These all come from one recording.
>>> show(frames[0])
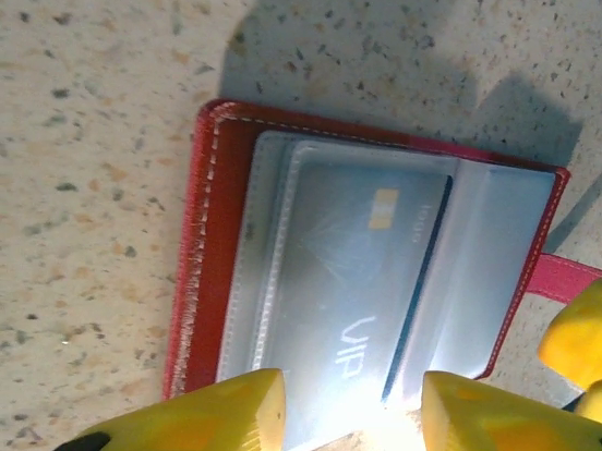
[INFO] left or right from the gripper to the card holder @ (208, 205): Left.
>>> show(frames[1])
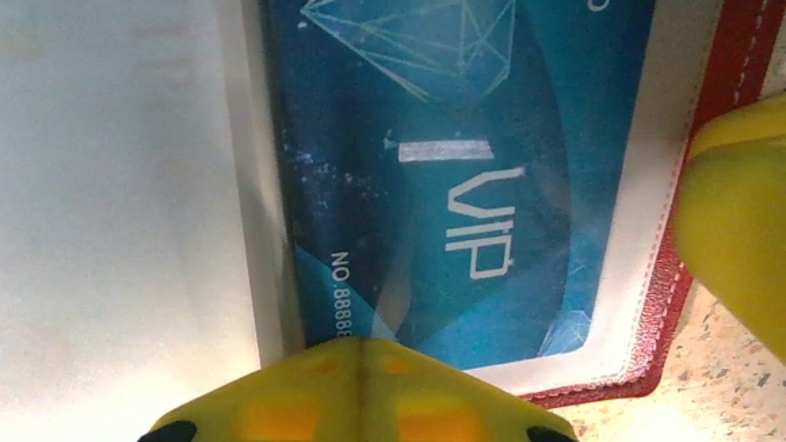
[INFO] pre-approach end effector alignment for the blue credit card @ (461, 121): Right: 14 millimeters, up: 45 millimeters.
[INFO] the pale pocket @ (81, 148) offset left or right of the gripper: Left: 38 millimeters.
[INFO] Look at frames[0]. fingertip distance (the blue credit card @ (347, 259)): 33 millimeters.
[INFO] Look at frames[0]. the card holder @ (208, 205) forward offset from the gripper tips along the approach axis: 9 millimeters.
